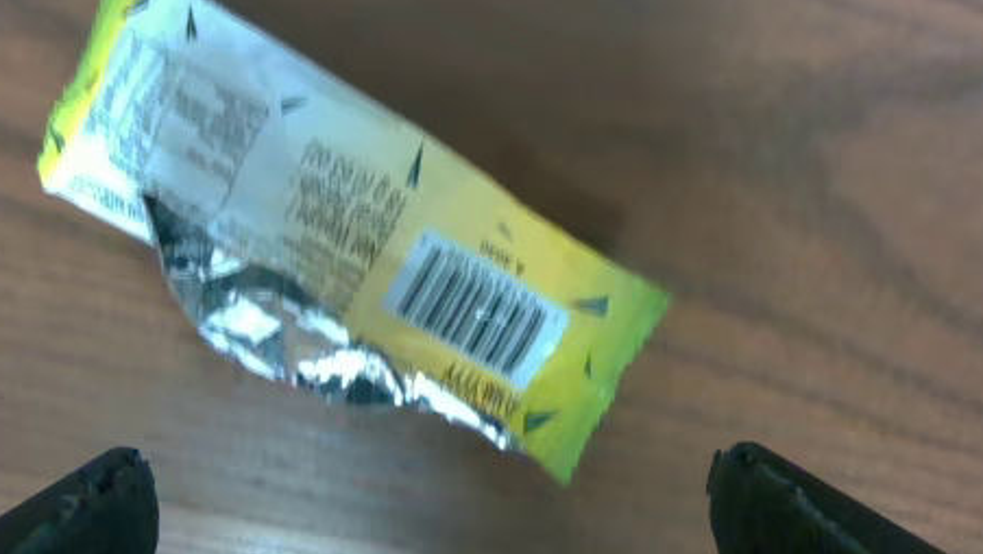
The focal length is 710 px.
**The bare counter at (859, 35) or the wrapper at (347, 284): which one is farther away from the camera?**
The bare counter.

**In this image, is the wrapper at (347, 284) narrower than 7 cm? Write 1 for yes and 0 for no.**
1

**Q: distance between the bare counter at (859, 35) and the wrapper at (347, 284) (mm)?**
138 mm.

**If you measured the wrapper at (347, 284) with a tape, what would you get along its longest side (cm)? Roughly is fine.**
13 cm.

